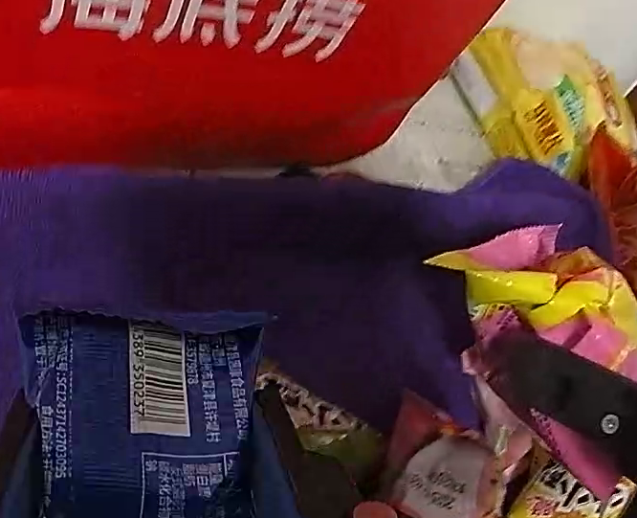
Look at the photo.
Pixel (x=195, y=198) lies at roughly 190 millimetres from the camera.
The camera sees pixel (x=425, y=195) at a depth of 244 millimetres.
Comparing pixel (x=567, y=321) and pixel (x=295, y=115), the more distant object is pixel (x=295, y=115).
The camera sees pixel (x=237, y=27) at a depth of 165 millimetres.
Pixel (x=134, y=17) sits 149 millimetres from the camera.
The camera's distance to pixel (x=204, y=134) comes out to 206 millimetres.
